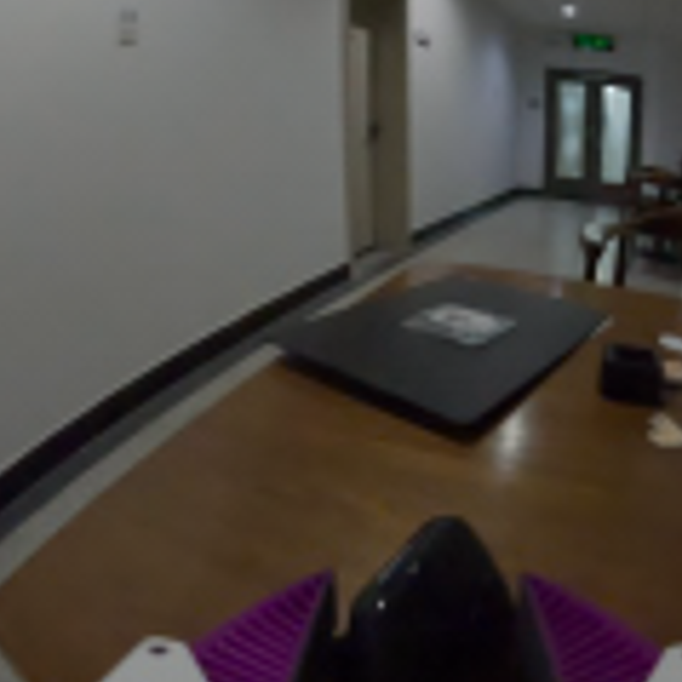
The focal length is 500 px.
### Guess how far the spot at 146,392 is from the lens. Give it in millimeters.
Approximately 1906mm

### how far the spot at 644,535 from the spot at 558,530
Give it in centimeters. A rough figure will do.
Approximately 5cm

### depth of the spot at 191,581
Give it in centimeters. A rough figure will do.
Approximately 23cm

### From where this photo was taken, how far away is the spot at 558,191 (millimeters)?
Approximately 6078mm

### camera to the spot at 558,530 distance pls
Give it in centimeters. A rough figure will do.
Approximately 24cm

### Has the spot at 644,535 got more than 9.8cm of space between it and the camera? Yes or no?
Yes

